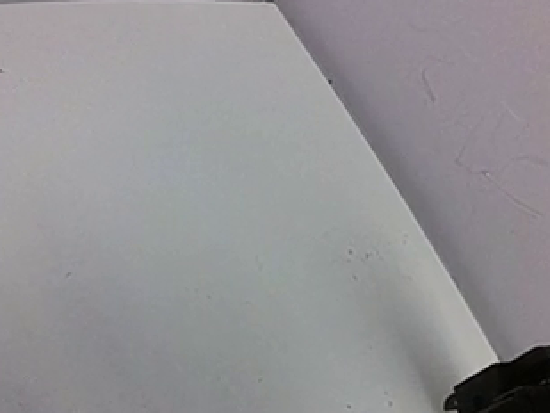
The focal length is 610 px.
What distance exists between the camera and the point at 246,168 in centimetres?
68.0

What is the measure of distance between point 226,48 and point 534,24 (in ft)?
1.295

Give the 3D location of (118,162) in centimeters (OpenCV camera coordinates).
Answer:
(-15.3, -4.4, 58.2)

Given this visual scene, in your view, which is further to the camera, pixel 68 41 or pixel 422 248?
pixel 422 248

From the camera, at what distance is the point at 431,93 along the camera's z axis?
80.1cm

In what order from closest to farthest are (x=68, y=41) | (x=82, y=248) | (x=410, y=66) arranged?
(x=82, y=248) < (x=68, y=41) < (x=410, y=66)

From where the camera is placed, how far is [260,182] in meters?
0.678

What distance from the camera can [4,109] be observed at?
0.539 metres

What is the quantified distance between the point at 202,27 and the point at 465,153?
387mm

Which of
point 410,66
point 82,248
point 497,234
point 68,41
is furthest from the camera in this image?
point 410,66

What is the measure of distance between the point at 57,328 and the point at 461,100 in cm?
57.8

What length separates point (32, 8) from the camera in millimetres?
629

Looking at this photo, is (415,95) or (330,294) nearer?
(330,294)

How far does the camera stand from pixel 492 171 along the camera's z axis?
0.760 metres

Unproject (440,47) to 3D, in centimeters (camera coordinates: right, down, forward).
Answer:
(22.1, -21.8, 78.0)

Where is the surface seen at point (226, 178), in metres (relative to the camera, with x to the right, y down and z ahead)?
(-0.052, -0.030, 0.654)

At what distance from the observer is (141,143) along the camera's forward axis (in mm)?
613

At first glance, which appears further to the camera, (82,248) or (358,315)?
(358,315)

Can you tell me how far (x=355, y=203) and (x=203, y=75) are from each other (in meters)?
0.245

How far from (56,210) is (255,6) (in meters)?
0.502

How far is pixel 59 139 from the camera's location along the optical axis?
55.8 centimetres

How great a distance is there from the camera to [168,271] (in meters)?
0.548

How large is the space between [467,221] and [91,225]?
50.4 centimetres
